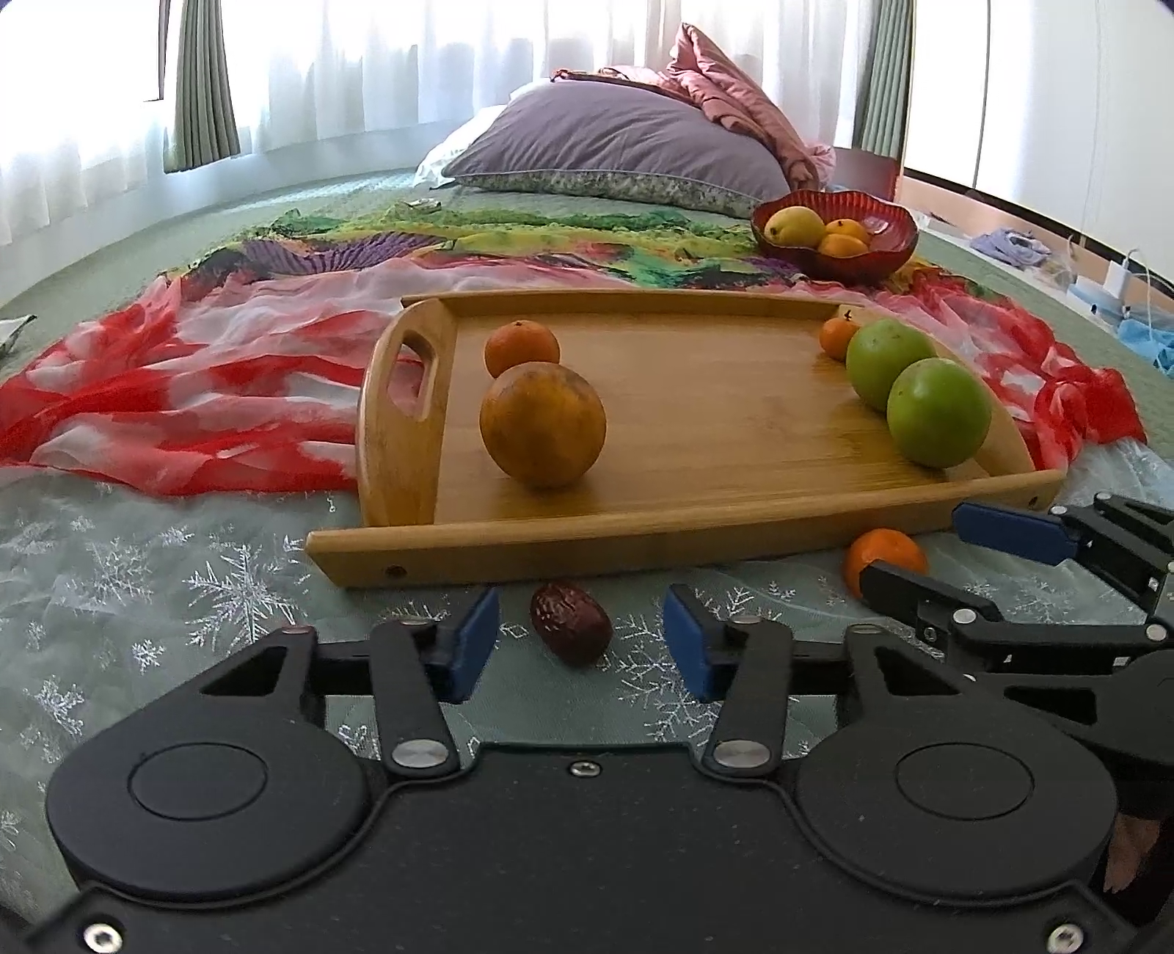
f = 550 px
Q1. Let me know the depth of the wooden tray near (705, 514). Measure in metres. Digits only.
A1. 0.193

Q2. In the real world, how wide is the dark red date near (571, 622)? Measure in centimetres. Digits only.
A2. 2.2

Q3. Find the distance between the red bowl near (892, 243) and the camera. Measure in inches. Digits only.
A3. 22.2

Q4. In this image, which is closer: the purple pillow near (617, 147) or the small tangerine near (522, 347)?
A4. small tangerine

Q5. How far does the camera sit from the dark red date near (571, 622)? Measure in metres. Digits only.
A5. 0.165

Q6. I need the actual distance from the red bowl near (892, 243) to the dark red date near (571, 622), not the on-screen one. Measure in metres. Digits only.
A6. 0.642

